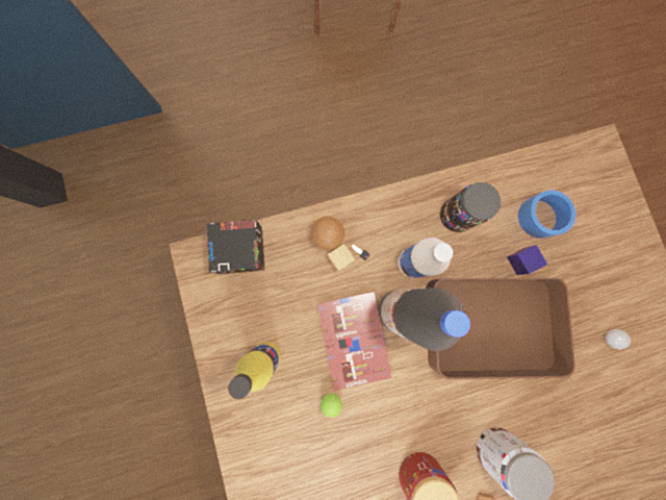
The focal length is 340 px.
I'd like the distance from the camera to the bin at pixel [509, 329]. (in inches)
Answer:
28 inches
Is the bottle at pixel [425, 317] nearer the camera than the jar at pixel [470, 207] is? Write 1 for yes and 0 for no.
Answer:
1
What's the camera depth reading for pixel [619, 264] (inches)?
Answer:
29 inches
